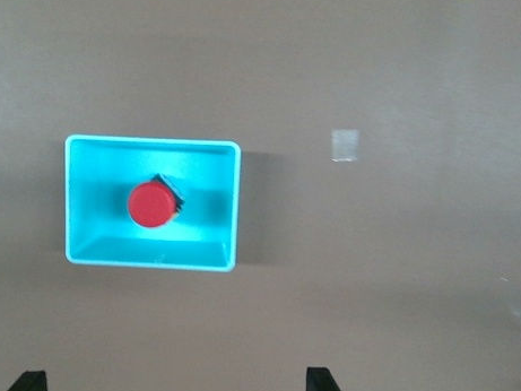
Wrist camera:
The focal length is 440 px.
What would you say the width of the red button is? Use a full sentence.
In reality, the red button is 3.8 centimeters wide.

